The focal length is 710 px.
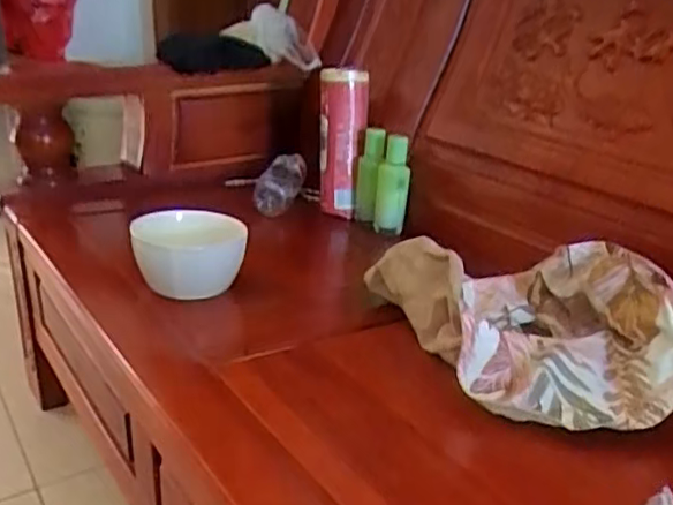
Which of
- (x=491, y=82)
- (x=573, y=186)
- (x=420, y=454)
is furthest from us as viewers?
(x=491, y=82)

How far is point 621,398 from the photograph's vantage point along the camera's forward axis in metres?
0.69

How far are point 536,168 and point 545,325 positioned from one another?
0.21 m

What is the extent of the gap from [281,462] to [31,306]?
675 millimetres

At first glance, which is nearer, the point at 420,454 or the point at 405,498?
the point at 405,498

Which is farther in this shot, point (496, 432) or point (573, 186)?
point (573, 186)

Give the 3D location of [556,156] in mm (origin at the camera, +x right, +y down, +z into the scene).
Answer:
(281, -123, 906)

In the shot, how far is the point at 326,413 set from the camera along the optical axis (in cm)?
65.8

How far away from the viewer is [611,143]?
0.87 metres

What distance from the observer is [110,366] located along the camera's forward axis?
0.76 metres

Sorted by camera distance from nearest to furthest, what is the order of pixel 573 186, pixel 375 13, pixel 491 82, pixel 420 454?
pixel 420 454, pixel 573 186, pixel 491 82, pixel 375 13

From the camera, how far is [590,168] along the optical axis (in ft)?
2.90

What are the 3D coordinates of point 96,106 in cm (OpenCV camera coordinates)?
(-66.6, -40.4, 196.6)

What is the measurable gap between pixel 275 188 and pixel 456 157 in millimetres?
334

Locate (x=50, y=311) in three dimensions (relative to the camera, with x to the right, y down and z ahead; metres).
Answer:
(-0.406, 0.084, 1.006)

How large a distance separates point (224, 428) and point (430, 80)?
77.0 centimetres

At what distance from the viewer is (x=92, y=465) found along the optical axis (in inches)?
45.35

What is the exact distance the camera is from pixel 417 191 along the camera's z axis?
110.9 centimetres

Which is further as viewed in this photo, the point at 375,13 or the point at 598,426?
the point at 375,13

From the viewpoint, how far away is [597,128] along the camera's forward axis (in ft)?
2.90

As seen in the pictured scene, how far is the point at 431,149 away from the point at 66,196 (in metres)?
0.56

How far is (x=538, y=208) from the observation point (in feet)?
2.99

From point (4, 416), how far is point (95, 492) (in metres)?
0.33
